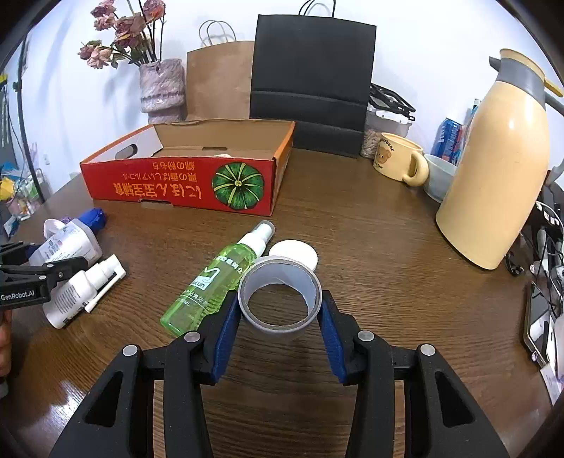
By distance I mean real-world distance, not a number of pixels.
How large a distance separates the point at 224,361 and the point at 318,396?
0.08 m

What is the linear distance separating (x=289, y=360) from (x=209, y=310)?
0.205ft

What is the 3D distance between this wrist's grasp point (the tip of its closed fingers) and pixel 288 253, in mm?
57

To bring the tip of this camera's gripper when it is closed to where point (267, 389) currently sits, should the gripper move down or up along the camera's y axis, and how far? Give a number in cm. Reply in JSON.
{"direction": "down", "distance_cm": 5.8}

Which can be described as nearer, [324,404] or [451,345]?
[324,404]

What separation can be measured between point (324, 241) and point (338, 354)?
0.16 metres

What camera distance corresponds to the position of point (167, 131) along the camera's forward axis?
1.298 feet

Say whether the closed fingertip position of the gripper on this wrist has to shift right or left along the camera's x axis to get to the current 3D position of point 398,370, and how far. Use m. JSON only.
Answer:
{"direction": "right", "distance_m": 0.042}

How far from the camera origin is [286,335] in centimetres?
9.8

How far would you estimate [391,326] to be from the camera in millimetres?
148

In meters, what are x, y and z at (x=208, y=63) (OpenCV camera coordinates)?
(-0.177, -0.441, 0.389)

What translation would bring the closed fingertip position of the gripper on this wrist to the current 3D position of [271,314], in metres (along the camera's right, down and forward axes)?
(-0.007, 0.019, 0.025)

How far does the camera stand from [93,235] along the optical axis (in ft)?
0.52

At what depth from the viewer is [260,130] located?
1.244 feet

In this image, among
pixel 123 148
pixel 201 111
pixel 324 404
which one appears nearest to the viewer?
pixel 324 404

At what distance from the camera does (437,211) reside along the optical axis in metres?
0.30

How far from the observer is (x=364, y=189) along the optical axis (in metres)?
0.32

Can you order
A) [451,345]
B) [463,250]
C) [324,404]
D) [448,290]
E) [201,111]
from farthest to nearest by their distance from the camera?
[201,111], [463,250], [448,290], [451,345], [324,404]

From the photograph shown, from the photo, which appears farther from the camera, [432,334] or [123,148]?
[123,148]

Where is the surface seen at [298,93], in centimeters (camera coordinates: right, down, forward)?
(4.1, -30.3, 37.4)

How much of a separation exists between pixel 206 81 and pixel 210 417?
0.62 meters

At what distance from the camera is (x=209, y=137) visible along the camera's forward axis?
0.40 metres

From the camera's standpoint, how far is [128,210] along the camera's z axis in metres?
0.24

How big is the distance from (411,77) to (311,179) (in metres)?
0.43

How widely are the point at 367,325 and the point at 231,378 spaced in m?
0.11

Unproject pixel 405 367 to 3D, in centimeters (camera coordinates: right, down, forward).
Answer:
(4.6, 4.7, 5.8)

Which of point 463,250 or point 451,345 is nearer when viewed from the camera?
point 451,345
